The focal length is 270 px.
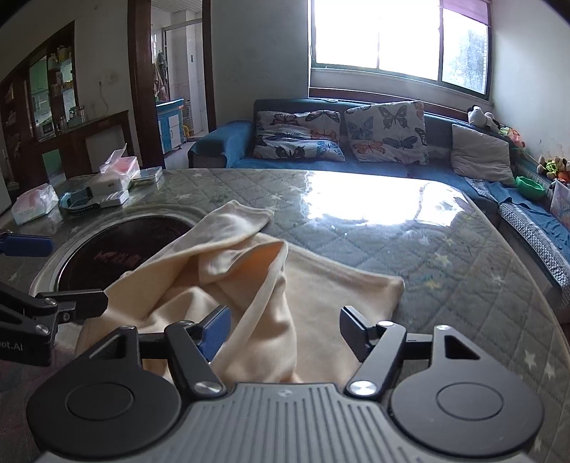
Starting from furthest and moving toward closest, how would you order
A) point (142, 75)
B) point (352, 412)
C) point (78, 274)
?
point (142, 75) > point (78, 274) > point (352, 412)

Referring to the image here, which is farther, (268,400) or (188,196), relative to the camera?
(188,196)

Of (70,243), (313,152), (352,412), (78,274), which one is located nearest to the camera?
(352,412)

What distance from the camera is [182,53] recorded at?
319.4 cm

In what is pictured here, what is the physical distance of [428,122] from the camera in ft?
5.421

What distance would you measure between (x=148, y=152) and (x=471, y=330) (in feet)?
9.114

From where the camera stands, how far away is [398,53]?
2003mm

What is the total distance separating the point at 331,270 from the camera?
290mm

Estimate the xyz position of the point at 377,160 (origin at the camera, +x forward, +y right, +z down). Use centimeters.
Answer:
(166.3, 63.2, -59.2)

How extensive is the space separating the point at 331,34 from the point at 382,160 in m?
1.617

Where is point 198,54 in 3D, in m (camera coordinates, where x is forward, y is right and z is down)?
(3.434, -1.470, -3.265)

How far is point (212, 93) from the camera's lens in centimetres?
187.7

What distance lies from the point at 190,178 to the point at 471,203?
613 millimetres

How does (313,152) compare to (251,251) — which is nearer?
(251,251)

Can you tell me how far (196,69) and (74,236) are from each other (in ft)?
14.975

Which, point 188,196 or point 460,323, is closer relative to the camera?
point 460,323

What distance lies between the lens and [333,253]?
0.324m

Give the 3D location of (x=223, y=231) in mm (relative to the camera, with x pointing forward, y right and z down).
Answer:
(341, -81, -21)

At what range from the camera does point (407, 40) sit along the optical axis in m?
1.887

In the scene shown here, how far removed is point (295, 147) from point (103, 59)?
225.0 centimetres

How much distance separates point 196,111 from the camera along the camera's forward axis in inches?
156.40

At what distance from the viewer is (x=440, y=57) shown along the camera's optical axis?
1888 millimetres

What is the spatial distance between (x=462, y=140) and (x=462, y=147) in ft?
0.206
